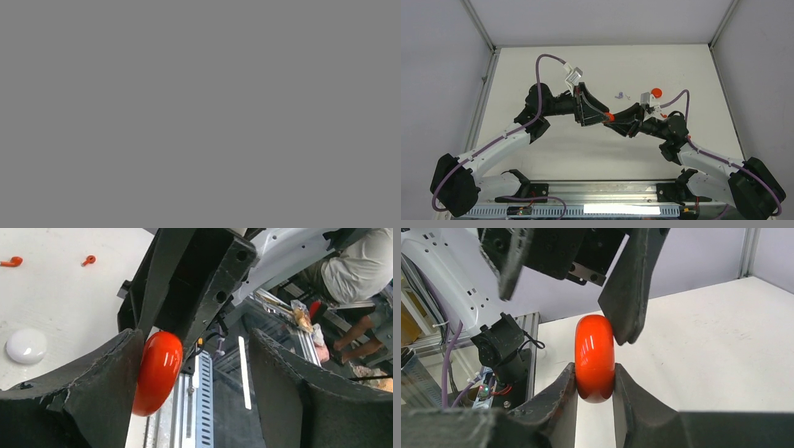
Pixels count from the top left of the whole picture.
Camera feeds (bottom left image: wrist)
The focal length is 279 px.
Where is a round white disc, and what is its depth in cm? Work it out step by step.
Position in the image: (26, 345)
Opposite edges: (26, 329), (26, 364)
Size in the image = 364 − 329 = 35 px
Actual size ≈ 4.8 cm
Depth = focal length × actual size / size in the image = 279 × 4.8 / 35 = 38.3 cm
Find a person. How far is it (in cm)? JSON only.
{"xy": [364, 263], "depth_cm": 160.5}
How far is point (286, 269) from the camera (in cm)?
48.1
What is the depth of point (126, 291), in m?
0.231
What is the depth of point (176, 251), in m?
0.190
